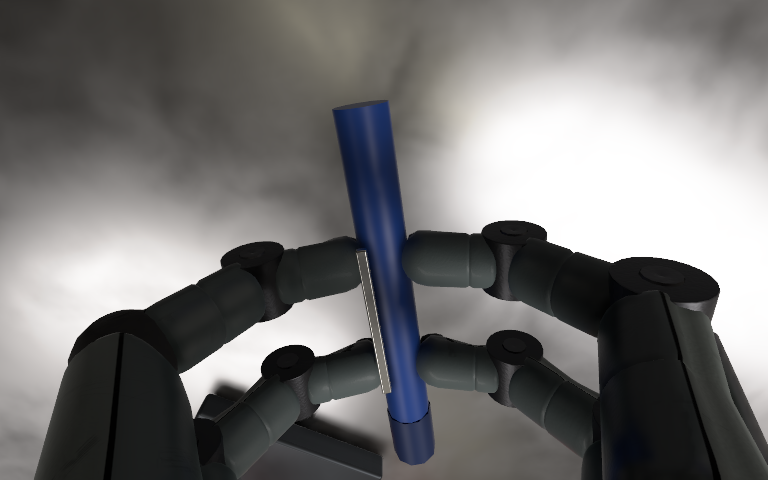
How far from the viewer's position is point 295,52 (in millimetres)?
179

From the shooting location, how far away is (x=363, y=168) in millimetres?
96

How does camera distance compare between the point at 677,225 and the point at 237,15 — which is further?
the point at 677,225

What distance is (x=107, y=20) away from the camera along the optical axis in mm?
174

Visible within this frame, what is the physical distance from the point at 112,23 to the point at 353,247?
0.164 metres

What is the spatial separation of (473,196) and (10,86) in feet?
0.748

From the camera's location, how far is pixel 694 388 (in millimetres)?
51

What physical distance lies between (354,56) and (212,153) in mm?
85

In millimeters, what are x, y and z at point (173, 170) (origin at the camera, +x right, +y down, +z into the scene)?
(-107, -35, 201)

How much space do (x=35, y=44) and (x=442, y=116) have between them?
0.616 ft

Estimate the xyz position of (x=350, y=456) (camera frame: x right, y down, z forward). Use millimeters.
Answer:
(-23, 147, 269)

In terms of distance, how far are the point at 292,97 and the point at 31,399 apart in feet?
0.883

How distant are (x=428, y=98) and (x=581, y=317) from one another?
0.445ft

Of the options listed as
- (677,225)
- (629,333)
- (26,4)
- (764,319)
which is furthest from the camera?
(764,319)

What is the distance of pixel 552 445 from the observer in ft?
0.918

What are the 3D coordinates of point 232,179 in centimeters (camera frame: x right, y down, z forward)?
(-7.8, -3.1, 20.3)

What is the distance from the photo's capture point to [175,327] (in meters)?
0.080

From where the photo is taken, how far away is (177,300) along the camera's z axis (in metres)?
0.083

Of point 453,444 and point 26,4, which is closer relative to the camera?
point 26,4

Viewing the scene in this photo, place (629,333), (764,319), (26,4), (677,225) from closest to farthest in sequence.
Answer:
1. (629,333)
2. (26,4)
3. (677,225)
4. (764,319)

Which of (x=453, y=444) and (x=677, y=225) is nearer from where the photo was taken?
(x=677, y=225)

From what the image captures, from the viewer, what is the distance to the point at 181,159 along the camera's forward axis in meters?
0.199

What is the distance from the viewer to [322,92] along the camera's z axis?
0.610ft
